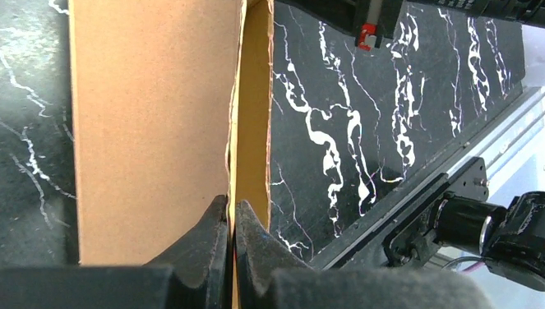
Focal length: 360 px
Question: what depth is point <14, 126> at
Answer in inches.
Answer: Around 7.6in

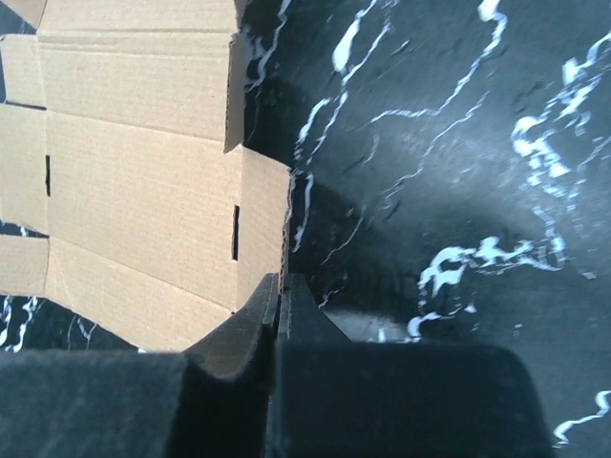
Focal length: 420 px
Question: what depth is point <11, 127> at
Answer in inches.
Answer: Around 12.1in

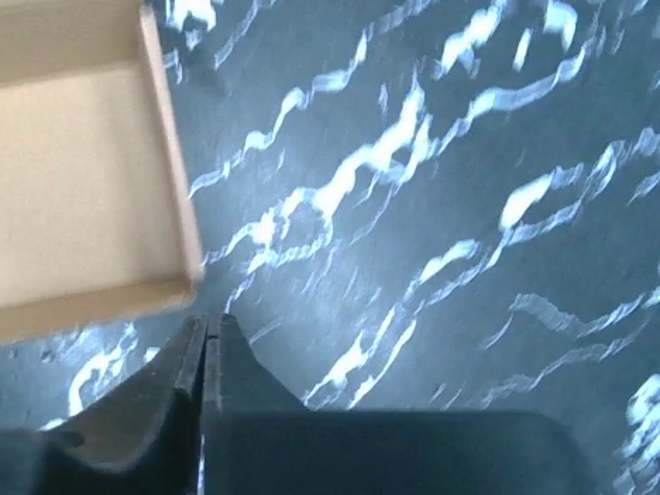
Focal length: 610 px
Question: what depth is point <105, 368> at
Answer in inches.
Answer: Around 9.4in

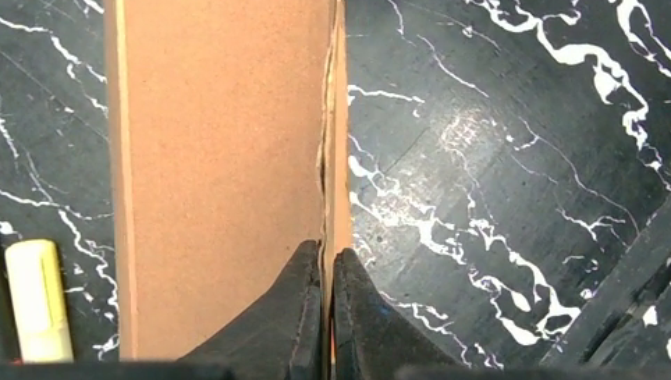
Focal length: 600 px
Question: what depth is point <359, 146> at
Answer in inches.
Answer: Around 13.3in

